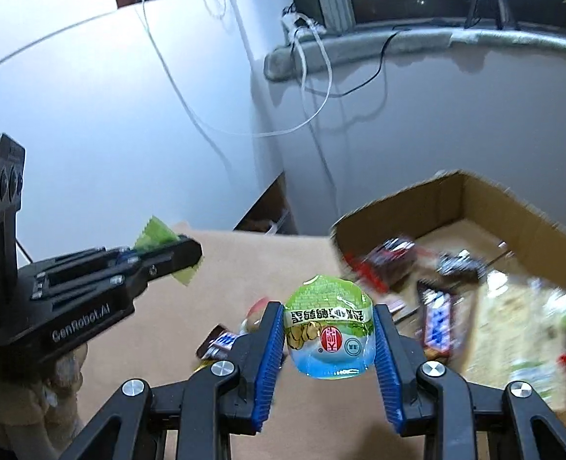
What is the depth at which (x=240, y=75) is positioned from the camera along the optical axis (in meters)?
0.63

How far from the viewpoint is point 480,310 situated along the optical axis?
0.17m

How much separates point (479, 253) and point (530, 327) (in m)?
0.12

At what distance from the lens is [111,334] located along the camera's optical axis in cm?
32.8

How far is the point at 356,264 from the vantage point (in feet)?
0.83

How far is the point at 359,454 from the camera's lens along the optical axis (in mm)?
160

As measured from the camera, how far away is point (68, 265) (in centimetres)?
16.0

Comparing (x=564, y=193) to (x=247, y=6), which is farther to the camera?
(x=247, y=6)

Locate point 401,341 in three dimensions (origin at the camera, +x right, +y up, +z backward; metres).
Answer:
(0.037, -0.036, -0.087)

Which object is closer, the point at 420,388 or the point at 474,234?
the point at 420,388

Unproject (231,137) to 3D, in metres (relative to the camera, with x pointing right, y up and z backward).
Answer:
(-0.118, 0.202, -0.639)

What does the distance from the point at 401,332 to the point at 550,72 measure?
1.889 ft

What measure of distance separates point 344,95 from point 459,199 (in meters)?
0.42

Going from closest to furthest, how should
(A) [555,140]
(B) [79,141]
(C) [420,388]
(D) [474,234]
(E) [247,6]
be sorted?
(C) [420,388], (D) [474,234], (B) [79,141], (A) [555,140], (E) [247,6]

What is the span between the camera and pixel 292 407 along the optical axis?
0.21 meters

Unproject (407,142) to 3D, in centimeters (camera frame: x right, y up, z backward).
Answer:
(27.2, 19.7, -60.7)

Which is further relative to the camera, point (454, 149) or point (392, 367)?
point (454, 149)

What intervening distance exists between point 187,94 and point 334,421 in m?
0.56

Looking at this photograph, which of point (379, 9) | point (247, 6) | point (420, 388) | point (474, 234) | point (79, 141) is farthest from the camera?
point (379, 9)

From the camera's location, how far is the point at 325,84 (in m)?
0.61

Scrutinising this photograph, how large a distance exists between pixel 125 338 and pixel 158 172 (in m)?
0.28

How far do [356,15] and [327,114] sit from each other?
0.84 metres

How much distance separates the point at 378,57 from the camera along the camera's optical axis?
1.697 feet
